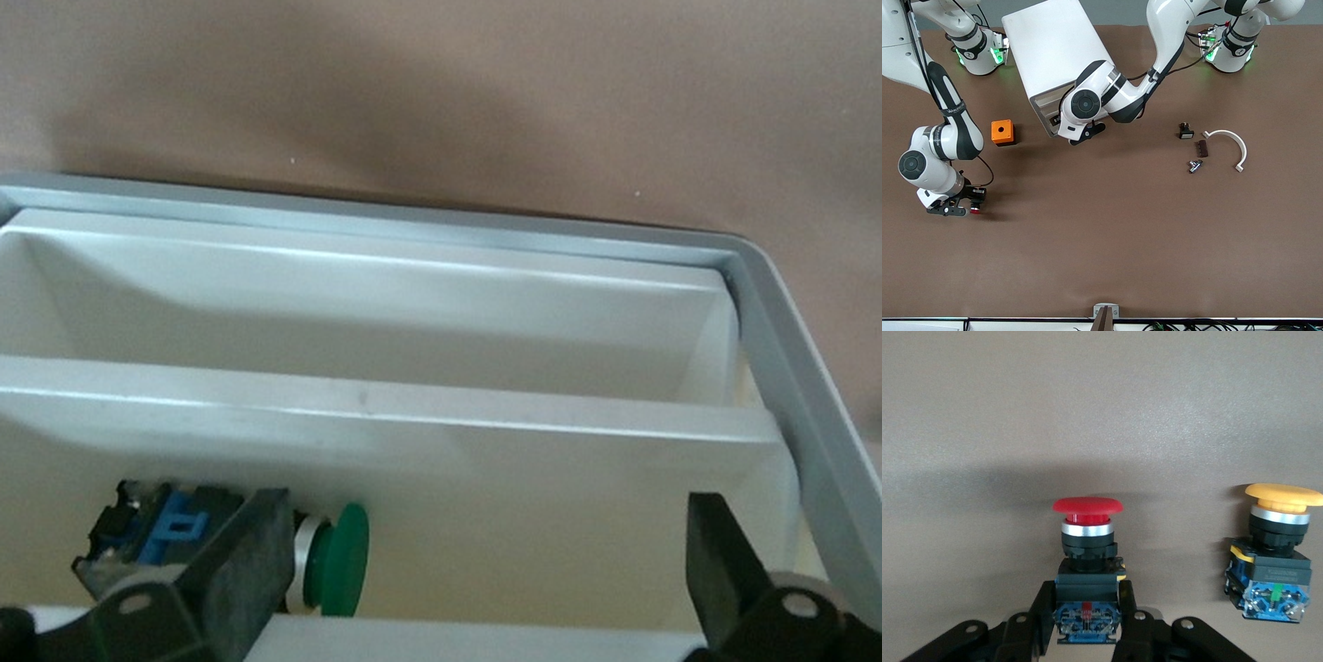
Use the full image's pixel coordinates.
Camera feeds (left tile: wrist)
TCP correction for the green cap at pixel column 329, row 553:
left: 51 mm, down: 24 mm
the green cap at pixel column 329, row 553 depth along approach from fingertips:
35 mm
